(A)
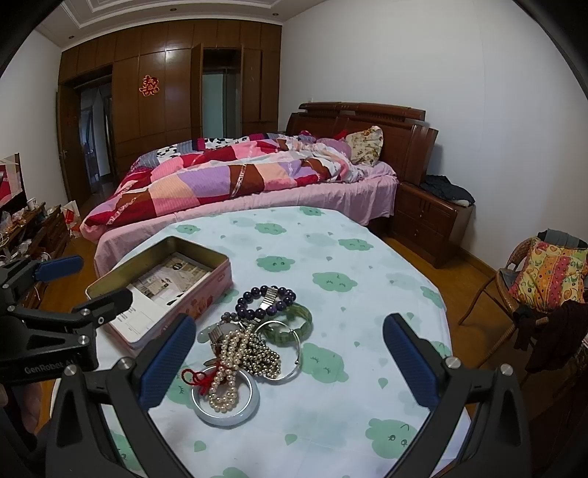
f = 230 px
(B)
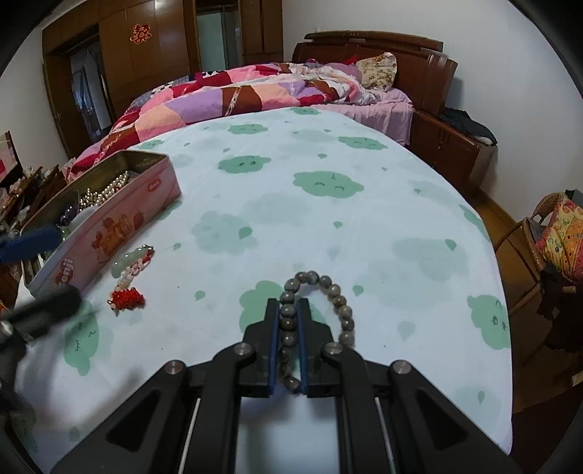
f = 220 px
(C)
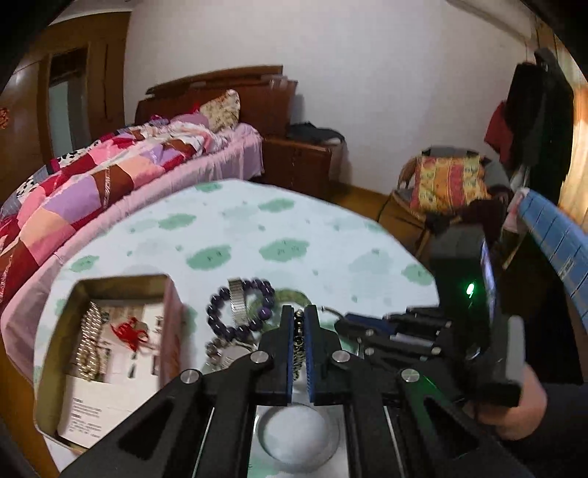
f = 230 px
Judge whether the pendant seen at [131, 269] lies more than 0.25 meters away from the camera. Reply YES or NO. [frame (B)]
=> NO.
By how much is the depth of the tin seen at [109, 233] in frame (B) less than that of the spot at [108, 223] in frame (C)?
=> 0.5 meters.
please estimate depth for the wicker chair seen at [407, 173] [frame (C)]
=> ~1.1 meters.
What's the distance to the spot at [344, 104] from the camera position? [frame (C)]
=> ~1.5 meters.
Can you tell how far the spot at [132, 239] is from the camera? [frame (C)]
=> ~0.3 meters.
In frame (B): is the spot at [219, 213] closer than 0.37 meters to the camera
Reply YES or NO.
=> YES.
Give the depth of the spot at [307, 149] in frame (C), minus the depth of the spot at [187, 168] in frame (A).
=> 0.3 meters.
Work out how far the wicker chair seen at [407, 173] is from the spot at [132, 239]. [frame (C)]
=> ~1.2 meters.
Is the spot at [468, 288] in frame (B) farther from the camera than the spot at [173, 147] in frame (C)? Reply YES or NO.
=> NO.
